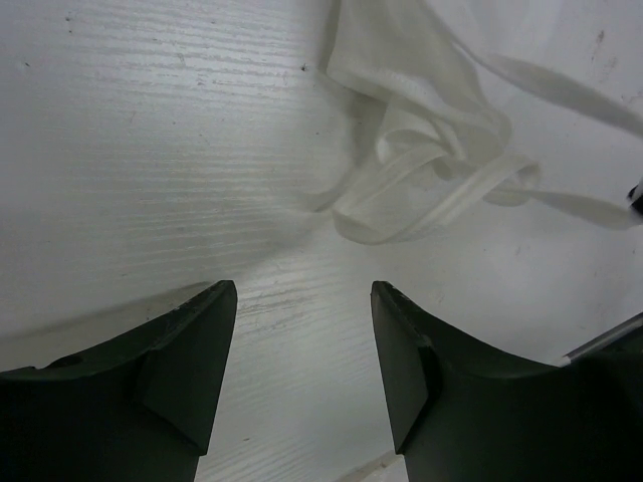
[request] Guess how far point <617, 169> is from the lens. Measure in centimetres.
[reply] The camera sees point <617, 169> at a depth of 35.0 centimetres.
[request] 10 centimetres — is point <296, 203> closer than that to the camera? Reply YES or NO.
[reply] NO
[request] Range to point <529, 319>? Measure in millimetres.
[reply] From where the picture was taken, point <529, 319> is about 313 millimetres away.
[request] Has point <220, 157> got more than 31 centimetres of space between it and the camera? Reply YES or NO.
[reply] NO
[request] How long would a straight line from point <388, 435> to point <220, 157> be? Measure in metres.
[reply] Point <388, 435> and point <220, 157> sit about 0.193 metres from each other.
